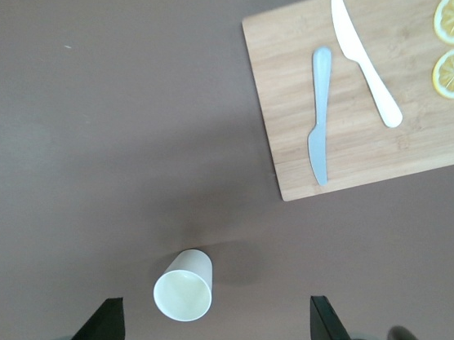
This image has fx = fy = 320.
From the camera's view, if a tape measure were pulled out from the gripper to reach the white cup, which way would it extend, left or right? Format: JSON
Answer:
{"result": "left"}
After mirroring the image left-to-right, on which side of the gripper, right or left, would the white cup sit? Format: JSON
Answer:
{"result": "right"}
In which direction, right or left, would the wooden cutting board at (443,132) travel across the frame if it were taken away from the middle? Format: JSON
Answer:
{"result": "right"}
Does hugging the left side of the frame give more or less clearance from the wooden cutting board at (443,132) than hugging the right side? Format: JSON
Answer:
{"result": "more"}
